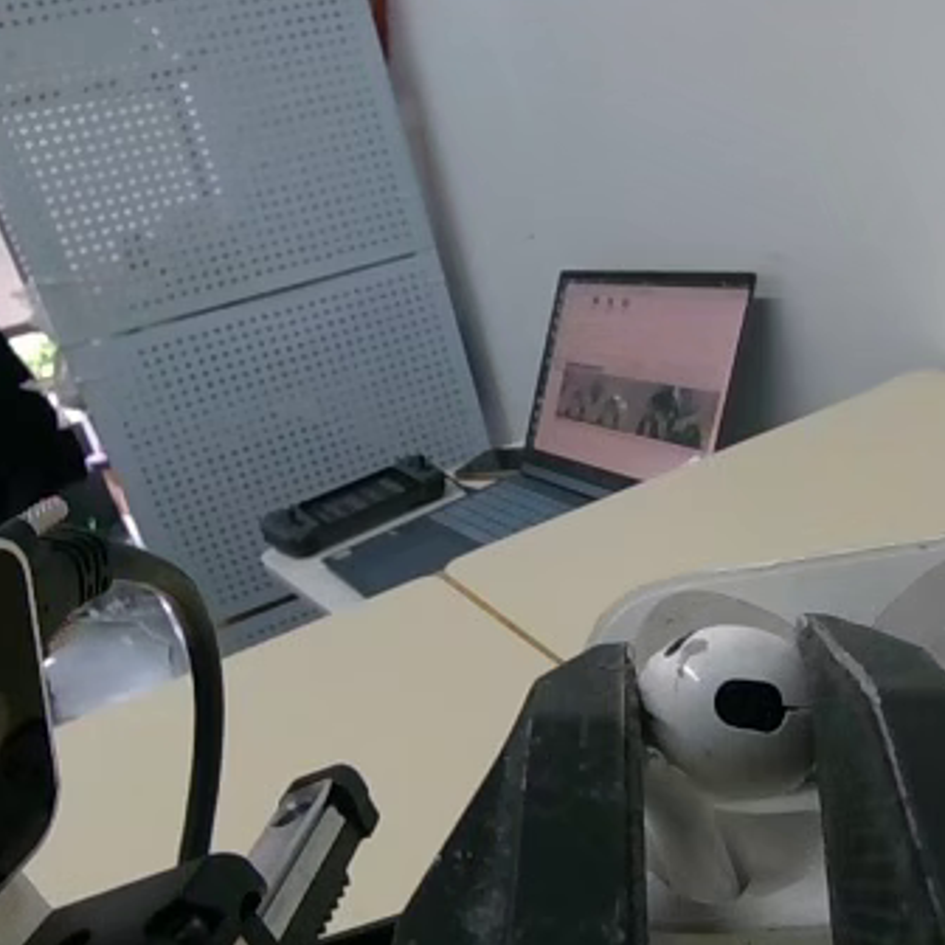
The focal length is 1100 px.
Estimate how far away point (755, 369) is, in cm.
100.9
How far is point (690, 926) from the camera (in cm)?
10.0
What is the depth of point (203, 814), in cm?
19.4
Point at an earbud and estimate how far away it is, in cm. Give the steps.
Position in the image: (727, 704)
Edge pixels: (714, 629), (739, 799)
Size in the image = √((739 - 714)² + (799 - 629)²) = 172 px
True size ≈ 1.5 cm
Depth = focal length × true size / size in the image = 1100 × 1.5 / 172 = 9.6 cm
